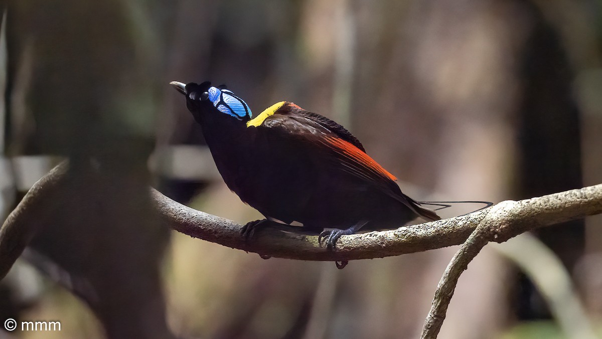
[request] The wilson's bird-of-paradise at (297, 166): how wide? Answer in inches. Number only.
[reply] 3.0
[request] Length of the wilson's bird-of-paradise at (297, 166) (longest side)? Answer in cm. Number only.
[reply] 16.3
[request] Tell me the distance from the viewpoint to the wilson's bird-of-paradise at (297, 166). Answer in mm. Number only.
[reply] 384
